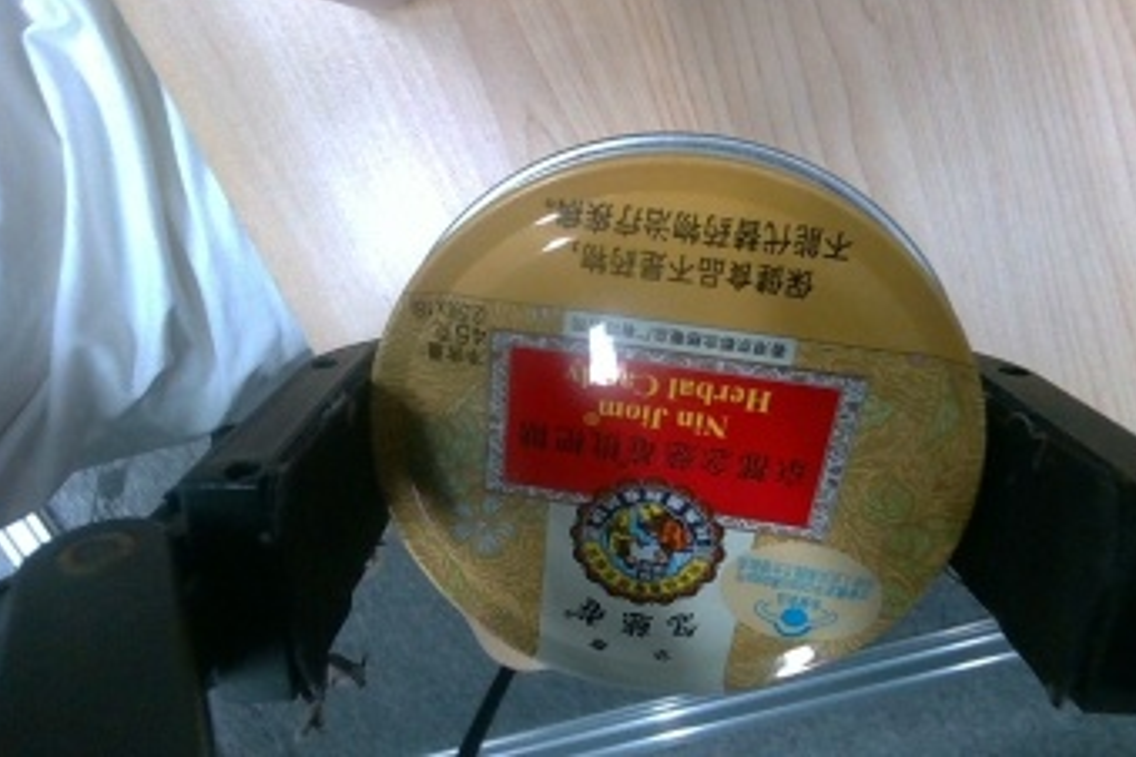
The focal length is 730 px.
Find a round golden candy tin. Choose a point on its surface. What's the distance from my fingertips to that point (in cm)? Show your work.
Where the fingertips would meet: pixel (639, 397), depth ≈ 11.2 cm
Round golden candy tin: pixel (678, 396), depth ≈ 7.9 cm
Ahead = object depth - fingertip depth = 7.9 - 11.2 = -3.3 cm
Right of the fingertips ≈ 0.2 cm
Down from the fingertips ≈ -0.2 cm
Straight-line distance = √(ahead² + right² + down²) = √((-3.3)² + 0.2² + (-0.2)²) = 3.3 cm
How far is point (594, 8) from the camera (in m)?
0.26
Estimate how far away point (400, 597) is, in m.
1.11
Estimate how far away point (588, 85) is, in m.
0.27
